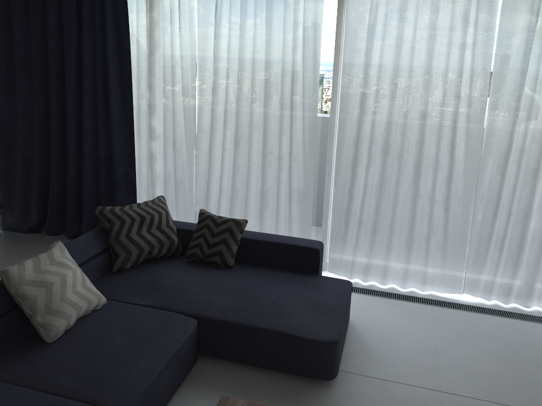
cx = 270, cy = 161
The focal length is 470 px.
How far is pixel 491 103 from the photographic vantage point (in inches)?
138

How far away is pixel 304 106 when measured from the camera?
3.93 metres

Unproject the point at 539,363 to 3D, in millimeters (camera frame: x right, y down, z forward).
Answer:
(1740, 1311, 3028)

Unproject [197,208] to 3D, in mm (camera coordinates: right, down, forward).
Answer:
(-691, 441, 4408)

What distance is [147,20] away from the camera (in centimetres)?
414

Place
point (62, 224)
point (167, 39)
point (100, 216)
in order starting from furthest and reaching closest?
point (62, 224), point (167, 39), point (100, 216)

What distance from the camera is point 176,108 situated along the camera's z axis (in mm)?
4246

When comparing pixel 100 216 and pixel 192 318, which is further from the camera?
pixel 100 216

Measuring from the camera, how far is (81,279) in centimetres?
278

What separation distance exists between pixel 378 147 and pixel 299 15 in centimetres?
126

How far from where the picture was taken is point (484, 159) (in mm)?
3599

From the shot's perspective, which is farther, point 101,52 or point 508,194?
point 101,52

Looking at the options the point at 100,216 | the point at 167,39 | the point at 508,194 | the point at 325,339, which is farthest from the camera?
the point at 167,39

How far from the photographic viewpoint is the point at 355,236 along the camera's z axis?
3987 millimetres

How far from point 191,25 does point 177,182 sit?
1422mm

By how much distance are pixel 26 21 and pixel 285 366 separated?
388 cm

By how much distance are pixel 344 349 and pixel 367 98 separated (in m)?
1.89

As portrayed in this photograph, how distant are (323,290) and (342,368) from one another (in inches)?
20.5

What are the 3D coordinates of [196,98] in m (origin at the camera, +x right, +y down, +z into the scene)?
(-0.69, -0.58, 4.31)

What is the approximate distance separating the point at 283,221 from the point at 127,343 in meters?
1.97

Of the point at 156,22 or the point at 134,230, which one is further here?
the point at 156,22

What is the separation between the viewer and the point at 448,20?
350 cm

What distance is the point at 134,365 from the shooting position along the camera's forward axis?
236cm
